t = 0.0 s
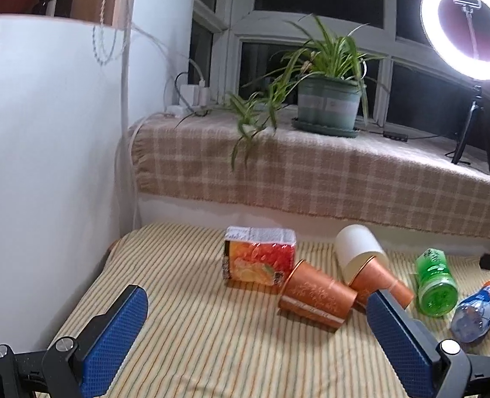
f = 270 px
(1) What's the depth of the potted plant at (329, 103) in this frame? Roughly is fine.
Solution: about 19 in
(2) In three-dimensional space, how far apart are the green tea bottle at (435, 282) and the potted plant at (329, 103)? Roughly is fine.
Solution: about 15 in
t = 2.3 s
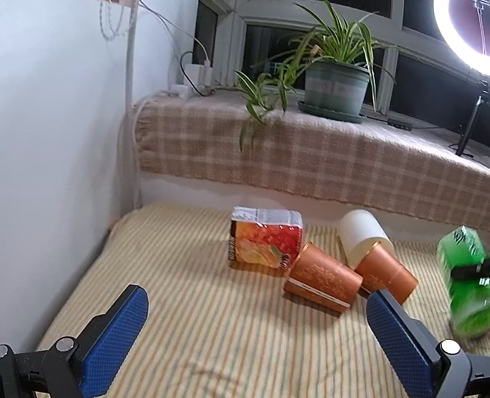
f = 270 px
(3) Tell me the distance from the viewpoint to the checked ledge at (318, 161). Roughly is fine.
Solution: about 17 in
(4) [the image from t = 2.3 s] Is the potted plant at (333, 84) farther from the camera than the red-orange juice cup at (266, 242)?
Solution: yes
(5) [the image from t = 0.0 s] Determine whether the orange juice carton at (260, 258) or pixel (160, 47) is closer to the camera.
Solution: the orange juice carton at (260, 258)
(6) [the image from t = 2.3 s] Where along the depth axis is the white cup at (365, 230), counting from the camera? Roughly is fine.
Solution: about 14 in
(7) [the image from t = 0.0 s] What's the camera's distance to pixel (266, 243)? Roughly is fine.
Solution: about 13 in
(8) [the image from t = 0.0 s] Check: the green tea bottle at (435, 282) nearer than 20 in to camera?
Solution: yes
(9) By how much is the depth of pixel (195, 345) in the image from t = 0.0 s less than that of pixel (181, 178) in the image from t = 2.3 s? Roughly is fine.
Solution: 9 in
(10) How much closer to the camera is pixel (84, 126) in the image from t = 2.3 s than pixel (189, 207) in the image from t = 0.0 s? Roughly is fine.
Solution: 6 in
